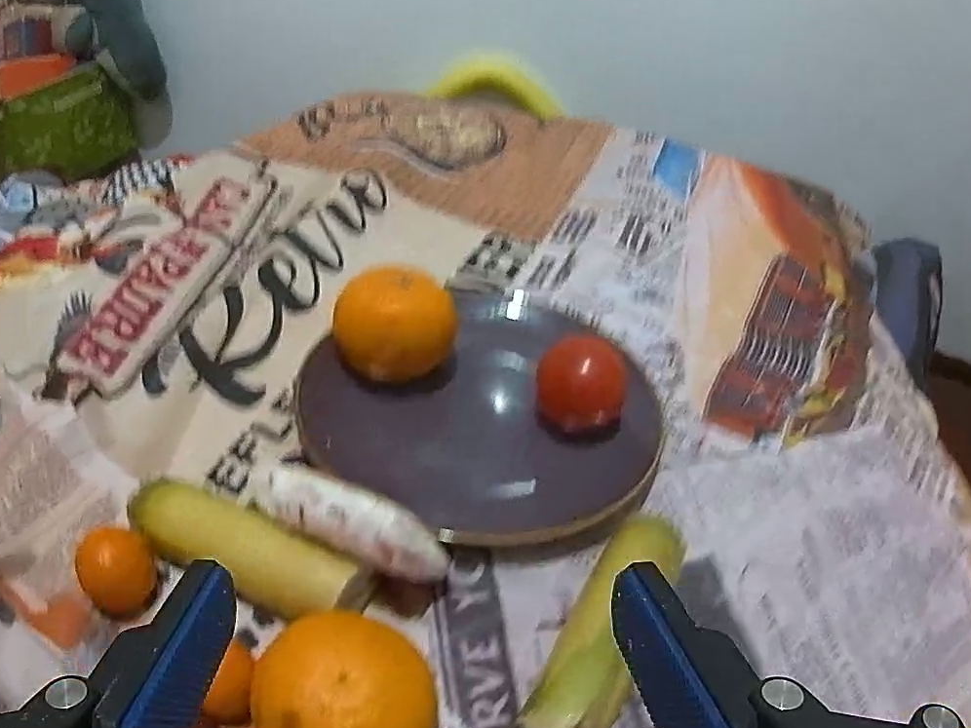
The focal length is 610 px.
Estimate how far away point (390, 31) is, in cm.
118.5
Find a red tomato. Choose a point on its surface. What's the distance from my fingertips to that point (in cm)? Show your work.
Where the fingertips would meet: at (425, 587), depth: about 12.9 cm
Red tomato: at (581, 379), depth: about 29.1 cm
Ahead = object depth - fingertip depth = 29.1 - 12.9 = 16.2 cm
Right of the fingertips: about 7.9 cm
Down from the fingertips: about -5.7 cm
Distance = sqrt(ahead^2 + right^2 + down^2) = sqrt(16.2^2 + 7.9^2 + (-5.7)^2) = 18.9 cm
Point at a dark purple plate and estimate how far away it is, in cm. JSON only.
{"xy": [456, 445], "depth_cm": 31.0}
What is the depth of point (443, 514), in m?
0.266
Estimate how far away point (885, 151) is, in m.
1.008
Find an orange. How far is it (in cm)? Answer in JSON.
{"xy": [342, 692], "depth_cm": 17.2}
